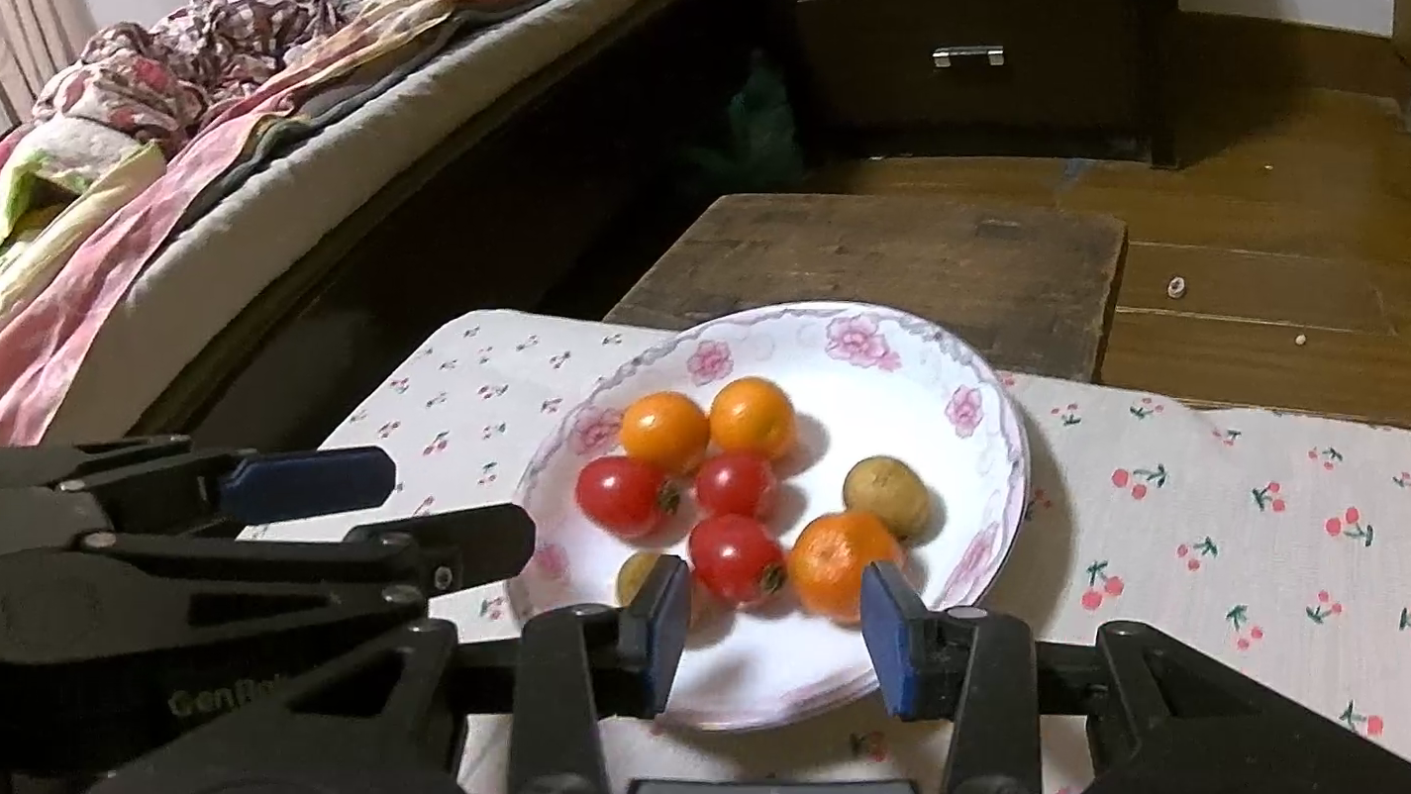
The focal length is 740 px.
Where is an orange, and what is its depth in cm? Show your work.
Location: (834, 549)
Opposite edges: (806, 608), (875, 516)
Apparent size = sqrt((875 - 806)^2 + (608 - 516)^2) = 115 px
True size: about 3.5 cm
Depth = focal length * true size / apparent size = 740 * 3.5 / 115 = 22.5 cm
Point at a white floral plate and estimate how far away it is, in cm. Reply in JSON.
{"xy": [872, 380], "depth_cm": 29.4}
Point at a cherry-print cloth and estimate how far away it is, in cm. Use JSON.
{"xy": [1361, 567], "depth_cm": 18.1}
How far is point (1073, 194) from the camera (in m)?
0.863
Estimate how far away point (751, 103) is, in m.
0.933
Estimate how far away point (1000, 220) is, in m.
0.402
